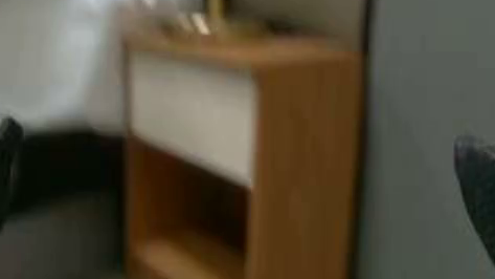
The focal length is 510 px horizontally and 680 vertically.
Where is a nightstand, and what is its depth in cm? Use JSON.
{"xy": [244, 130], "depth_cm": 85.4}
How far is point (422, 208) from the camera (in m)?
1.02
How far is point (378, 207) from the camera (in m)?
1.09
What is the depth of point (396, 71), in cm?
102.2
